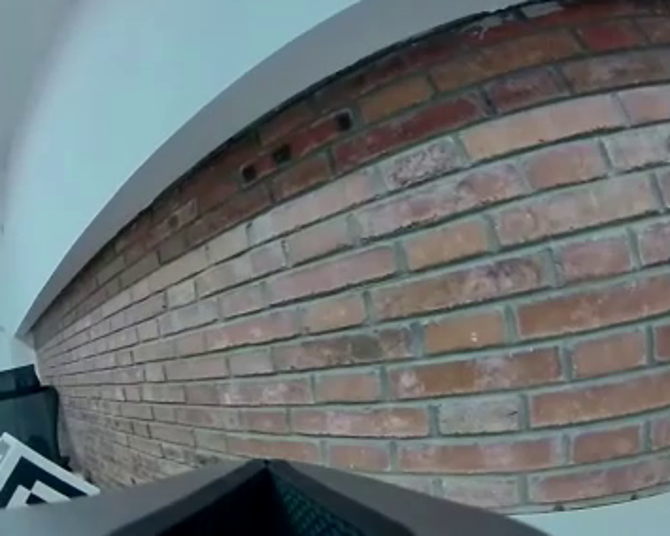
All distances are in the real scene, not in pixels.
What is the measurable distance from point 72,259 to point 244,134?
68.2 cm

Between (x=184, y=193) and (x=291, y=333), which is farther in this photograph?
(x=184, y=193)

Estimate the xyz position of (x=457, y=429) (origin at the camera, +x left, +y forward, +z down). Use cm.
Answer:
(-17.7, 34.6, 21.1)

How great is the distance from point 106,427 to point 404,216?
4.013ft

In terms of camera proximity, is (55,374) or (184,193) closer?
(184,193)

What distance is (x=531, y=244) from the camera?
1.113ft

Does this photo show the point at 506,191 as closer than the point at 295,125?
Yes

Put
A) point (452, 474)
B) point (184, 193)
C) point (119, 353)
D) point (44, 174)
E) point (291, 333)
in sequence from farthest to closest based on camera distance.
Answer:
1. point (44, 174)
2. point (119, 353)
3. point (184, 193)
4. point (291, 333)
5. point (452, 474)

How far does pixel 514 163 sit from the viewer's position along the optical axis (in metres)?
0.35

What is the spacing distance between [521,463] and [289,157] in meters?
0.58

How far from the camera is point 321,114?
46.4cm

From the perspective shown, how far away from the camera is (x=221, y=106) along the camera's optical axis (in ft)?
1.32

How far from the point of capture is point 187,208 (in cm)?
58.7

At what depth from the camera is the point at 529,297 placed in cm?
33.4

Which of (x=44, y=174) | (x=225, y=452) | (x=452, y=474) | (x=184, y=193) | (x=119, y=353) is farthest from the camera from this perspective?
(x=44, y=174)

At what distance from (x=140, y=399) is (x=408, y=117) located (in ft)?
3.03

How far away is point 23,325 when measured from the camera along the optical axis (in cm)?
109.5

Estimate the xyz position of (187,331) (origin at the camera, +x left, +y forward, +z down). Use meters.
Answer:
(0.328, 0.570, 0.135)

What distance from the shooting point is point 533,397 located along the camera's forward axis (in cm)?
31.6

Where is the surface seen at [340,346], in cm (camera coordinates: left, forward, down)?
(-1.1, 42.6, 11.8)

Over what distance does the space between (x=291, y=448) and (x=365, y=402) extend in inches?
6.89

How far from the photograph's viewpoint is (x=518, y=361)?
330 millimetres

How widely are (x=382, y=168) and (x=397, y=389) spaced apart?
1.037 ft
